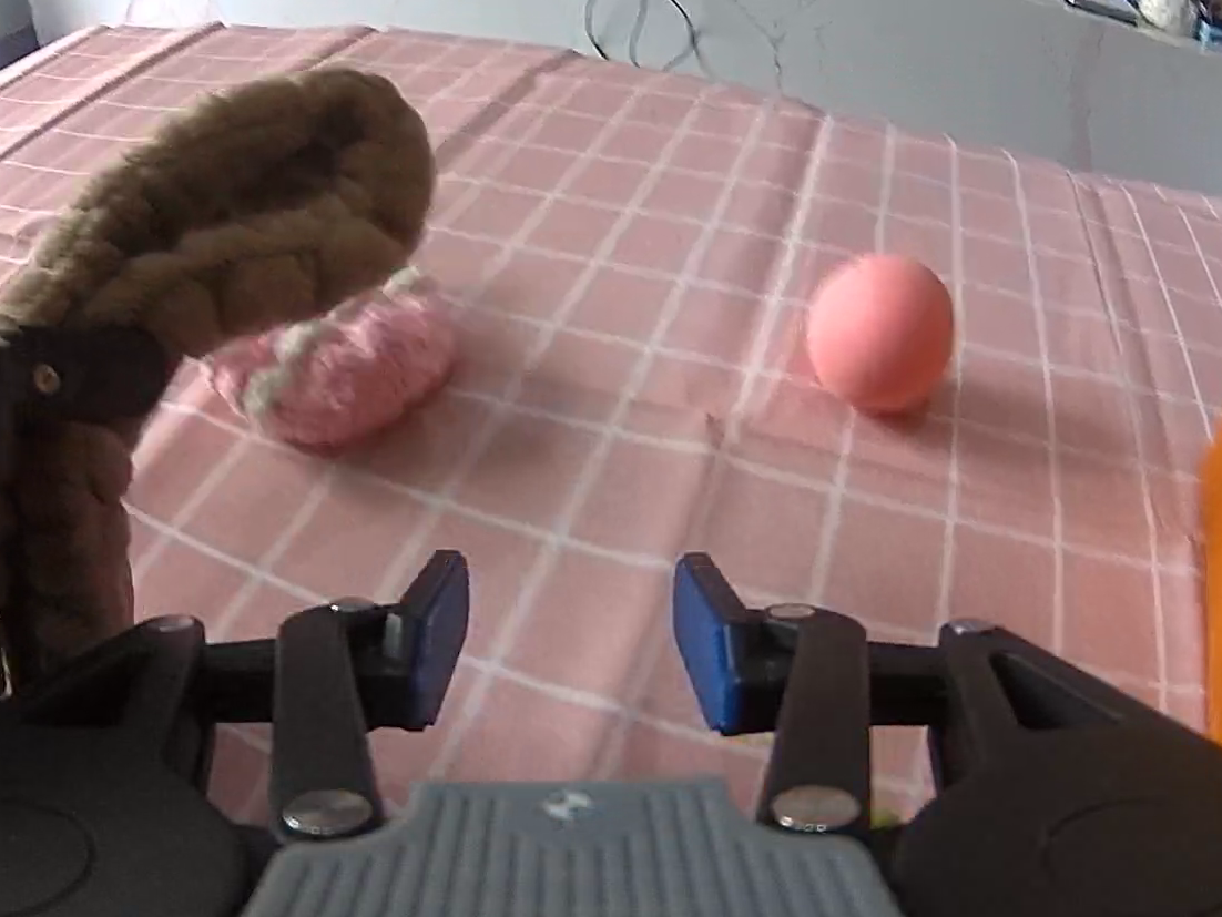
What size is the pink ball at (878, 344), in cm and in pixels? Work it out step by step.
Actual size ≈ 5.2 cm
Opposite edges: (872, 416), (887, 254)
Size in pixels = √((887 - 872)² + (416 - 254)²) = 163 px
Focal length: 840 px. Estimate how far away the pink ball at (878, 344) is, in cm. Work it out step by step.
Depth = focal length · actual size / size in pixels = 840 · 5.2 / 163 = 26.8 cm
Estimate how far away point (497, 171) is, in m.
0.404
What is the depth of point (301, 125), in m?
0.179
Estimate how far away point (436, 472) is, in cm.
25.8
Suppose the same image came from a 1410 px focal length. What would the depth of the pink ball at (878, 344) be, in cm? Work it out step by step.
Depth = focal length · actual size / size in pixels = 1410 · 5.2 / 163 = 45.0 cm
